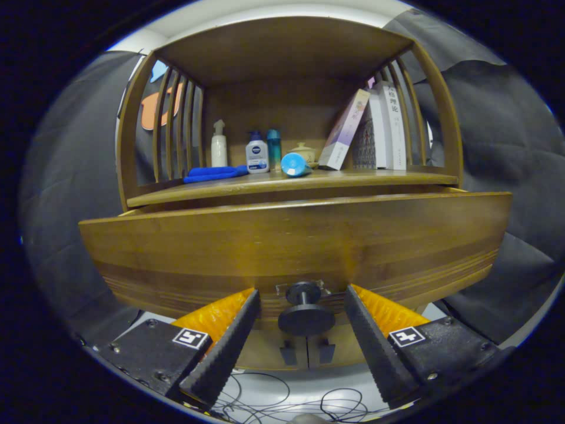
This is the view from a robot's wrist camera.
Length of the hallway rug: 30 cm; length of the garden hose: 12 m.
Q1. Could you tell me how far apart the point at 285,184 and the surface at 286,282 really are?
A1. ~0.121m

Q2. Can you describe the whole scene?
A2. A wooden cabinet with slatted sides stands between dark grey fabric hangings, with its drawer pulled partly open. Bottles, a blue object and some upright books or boxes sit on the shelf above the drawer. Two gripper jaws with orange parts reach in from the bottom, and loose cables lie on the floor below.

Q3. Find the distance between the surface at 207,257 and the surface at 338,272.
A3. It's about 0.104m.

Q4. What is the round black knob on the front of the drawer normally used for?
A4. Pulling the drawer open

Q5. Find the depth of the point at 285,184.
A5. Close to 0.209m.

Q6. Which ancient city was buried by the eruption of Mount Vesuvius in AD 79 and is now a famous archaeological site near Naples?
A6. The city was Pompeii.

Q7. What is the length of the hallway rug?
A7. The hallway rug is 30 cm long.

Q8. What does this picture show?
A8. A two-jawed gripper is in front of a wooden cabinet with a partly open drawer and a shelf of bottles and books above it.

